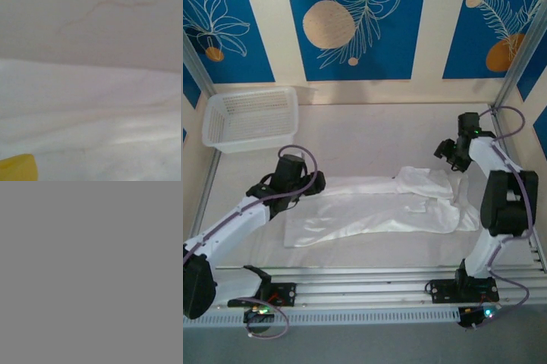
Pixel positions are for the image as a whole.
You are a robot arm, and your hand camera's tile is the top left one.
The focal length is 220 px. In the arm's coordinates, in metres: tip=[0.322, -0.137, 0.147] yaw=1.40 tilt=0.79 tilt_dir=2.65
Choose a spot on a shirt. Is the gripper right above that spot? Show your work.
Shirt: at (115, 117)
Where the gripper would land: (78, 157)
Error right in the picture ≈ 0.036 m
Error up in the picture ≈ 0.039 m
Picture right, in the arm's axes = (cos(yaw), sin(yaw)) = (cos(1.40), sin(1.40)) = (0.170, 0.985)
Picture up, in the arm's axes = (-sin(yaw), cos(yaw)) = (-0.985, 0.170)
Move = error right * picture right + error up * picture up = 0.036 * (0.170, 0.985) + 0.039 * (-0.985, 0.170) = (-0.032, 0.042) m
New position = tip + move = (0.322, -0.137) + (-0.032, 0.042) = (0.290, -0.095) m
Distance to move = sqrt((-0.032)^2 + 0.042^2) = 0.053 m
Lined up (within 0.02 m)? 0.053 >= 0.02, so no
